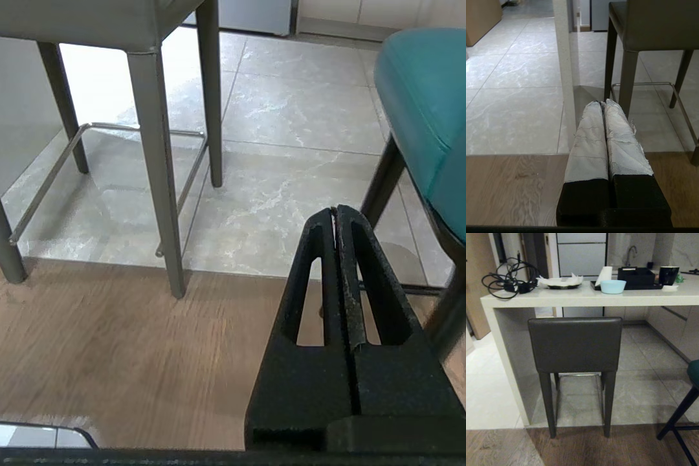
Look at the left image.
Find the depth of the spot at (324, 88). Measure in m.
1.839
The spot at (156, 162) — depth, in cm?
73.4
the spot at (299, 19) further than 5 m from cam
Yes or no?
no
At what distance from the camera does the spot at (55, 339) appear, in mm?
899
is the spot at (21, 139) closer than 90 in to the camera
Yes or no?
yes
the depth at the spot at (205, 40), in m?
0.966
